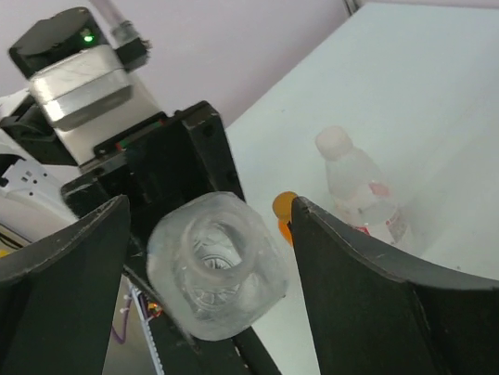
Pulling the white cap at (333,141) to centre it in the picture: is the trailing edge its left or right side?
Right

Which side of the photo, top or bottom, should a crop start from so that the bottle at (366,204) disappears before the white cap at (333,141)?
Bottom

